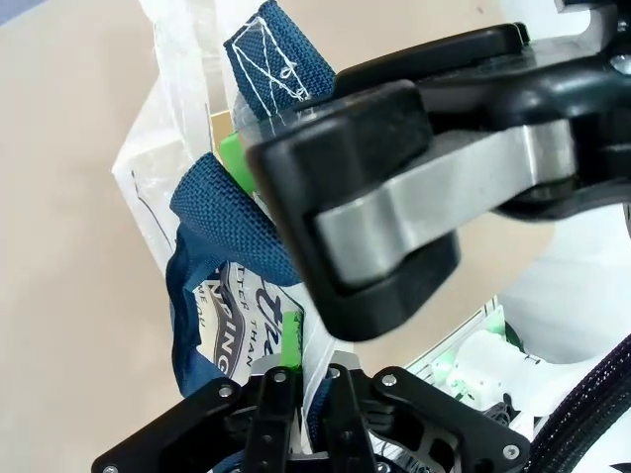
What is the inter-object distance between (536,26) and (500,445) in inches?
30.11

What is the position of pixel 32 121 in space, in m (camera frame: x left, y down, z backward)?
(0.279, -0.117, -0.261)

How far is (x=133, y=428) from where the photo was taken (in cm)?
33.3

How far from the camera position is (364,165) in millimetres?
43

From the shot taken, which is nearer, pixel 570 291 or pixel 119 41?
pixel 119 41

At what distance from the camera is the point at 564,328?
717 mm

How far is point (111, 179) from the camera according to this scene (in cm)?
30.5

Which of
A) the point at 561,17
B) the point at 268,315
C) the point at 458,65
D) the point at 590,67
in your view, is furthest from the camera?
the point at 561,17

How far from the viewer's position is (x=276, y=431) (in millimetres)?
80

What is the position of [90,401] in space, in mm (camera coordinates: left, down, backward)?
(250, 178, -311)

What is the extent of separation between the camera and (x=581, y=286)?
639 millimetres

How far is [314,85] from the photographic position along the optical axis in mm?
92

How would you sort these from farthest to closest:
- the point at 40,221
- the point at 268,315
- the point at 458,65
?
the point at 40,221 > the point at 268,315 > the point at 458,65

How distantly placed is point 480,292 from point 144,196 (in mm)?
499

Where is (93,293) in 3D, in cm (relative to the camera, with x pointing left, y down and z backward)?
(22.3, 5.5, -30.8)

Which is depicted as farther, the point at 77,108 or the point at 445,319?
the point at 445,319

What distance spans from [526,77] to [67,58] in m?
0.390

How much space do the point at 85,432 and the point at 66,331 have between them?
5.12 inches

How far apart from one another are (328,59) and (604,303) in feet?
2.443

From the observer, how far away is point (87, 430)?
0.309 m

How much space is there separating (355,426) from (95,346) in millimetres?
339

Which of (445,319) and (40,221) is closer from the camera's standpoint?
(40,221)

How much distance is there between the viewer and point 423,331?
484 mm
